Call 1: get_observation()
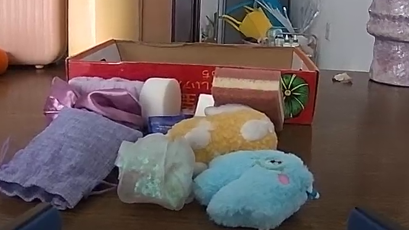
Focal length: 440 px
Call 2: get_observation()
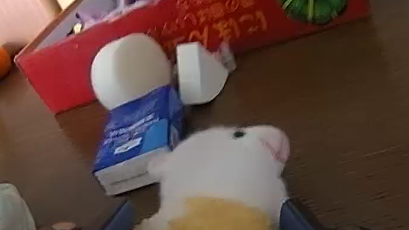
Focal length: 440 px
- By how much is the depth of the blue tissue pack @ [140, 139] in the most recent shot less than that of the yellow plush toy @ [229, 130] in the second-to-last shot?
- 0.115 m
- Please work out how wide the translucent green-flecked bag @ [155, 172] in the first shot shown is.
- Approximately 0.061 m
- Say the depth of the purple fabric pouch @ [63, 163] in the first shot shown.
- Approximately 0.357 m
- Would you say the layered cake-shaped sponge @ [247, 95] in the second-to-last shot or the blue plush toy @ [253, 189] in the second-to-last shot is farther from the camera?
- The layered cake-shaped sponge
